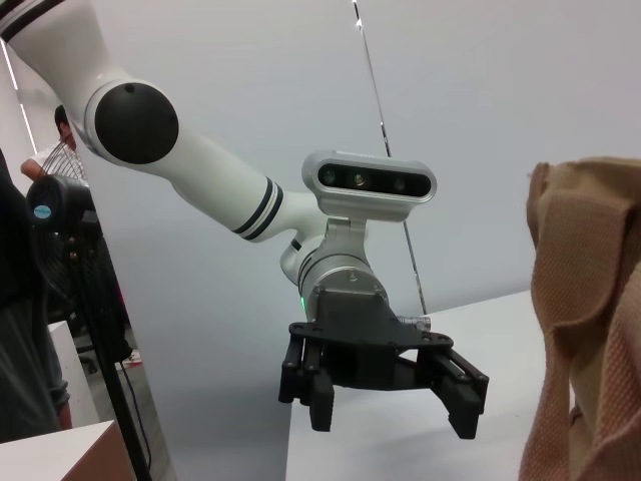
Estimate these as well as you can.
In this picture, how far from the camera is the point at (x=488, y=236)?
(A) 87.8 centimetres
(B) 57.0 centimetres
A
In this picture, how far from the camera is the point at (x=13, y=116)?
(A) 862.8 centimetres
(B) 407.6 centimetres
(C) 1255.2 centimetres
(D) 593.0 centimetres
B
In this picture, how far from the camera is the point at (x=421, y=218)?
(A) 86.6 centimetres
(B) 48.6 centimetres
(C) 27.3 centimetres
A
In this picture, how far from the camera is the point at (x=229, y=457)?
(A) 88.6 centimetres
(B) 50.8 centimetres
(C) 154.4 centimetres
A
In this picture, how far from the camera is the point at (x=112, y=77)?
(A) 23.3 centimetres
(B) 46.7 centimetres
B
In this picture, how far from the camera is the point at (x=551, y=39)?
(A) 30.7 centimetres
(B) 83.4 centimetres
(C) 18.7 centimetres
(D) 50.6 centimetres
B
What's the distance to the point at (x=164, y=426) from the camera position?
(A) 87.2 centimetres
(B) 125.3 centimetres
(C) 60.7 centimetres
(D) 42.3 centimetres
A
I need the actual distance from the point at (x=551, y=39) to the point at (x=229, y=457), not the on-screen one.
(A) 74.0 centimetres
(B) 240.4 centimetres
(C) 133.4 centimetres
A
